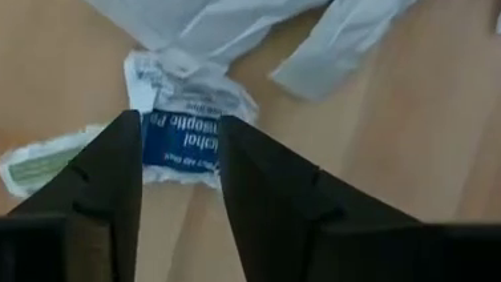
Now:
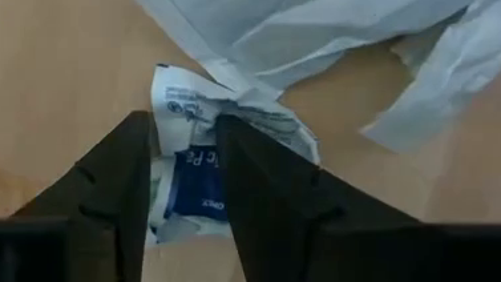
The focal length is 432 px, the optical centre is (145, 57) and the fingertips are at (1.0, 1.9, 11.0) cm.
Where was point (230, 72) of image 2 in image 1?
[182, 57]
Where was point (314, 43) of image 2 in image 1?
[243, 23]
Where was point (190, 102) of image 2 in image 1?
[152, 72]
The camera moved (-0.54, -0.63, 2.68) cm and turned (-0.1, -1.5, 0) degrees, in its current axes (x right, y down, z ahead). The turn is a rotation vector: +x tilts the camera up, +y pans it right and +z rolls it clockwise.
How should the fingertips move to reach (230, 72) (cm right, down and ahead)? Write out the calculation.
Match in image 1: (182, 57)
Lens distortion: small
With the camera's turn undone = (182, 57) rotated by (0.1, 1.5, 0) degrees = (193, 56)
Shift in x = 193 - 230 = -37 px
Pixels from centre = 193 - 145 = 48 px
Depth = (focal length * move right - pixels from centre * move ahead) / shift = (432 * (-0.54) - 48 * 2.68) / (-37) = (-233.28 - 128.64) / (-37) = -361.92 / (-37) = 9.8 cm
Right of the camera = (x - centre x) * depth / focal length = (230 - 145) * 9.8 / 432 = 1.9 cm
Down from the camera = (y - centre y) * depth / focal length = (72 - 57) * 9.8 / 432 = 0.3 cm
From the fingertips = (right, down, depth) - fingertips = (1.9, 0.3, 9.8) - (1.0, 1.9, 11.0) = (0.9, -1.6, -1.2) cm
Between the fingers? no
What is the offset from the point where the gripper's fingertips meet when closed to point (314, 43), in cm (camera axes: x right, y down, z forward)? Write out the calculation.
Match in image 1: (243, 23)
Lens distortion: small
With the camera's turn undone = (243, 23) rotated by (0.1, 1.5, 0) degrees = (255, 22)
Shift in x = 255 - 314 = -59 px
Pixels from centre = 255 - 145 = 110 px
Depth = (focal length * move right - pixels from centre * move ahead) / shift = (432 * (-0.54) - 110 * 2.68) / (-59) = (-233.28 - 294.8) / (-59) = -528.08 / (-59) = 9.0 cm
Right of the camera = (x - centre x) * depth / focal length = (314 - 145) * 9.0 / 432 = 3.5 cm
Down from the camera = (y - centre y) * depth / focal length = (43 - 57) * 9.0 / 432 = -0.3 cm
From the fingertips = (right, down, depth) - fingertips = (3.5, -0.3, 9.0) - (1.0, 1.9, 11.0) = (2.5, -2.2, -2.0) cm
Between the fingers? no
